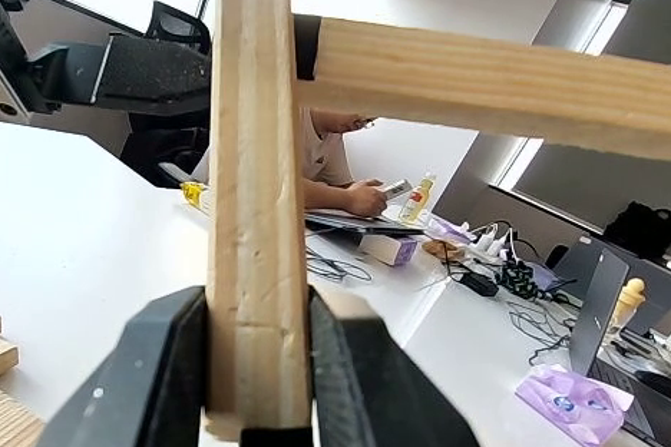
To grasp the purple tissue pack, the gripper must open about 0.08 meters.
